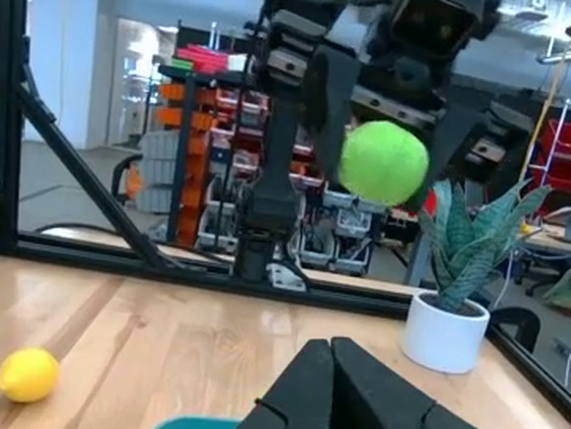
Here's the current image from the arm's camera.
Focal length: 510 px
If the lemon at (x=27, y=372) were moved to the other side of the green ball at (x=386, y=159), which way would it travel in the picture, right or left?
right
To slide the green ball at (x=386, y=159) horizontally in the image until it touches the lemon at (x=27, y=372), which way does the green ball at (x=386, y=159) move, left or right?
left
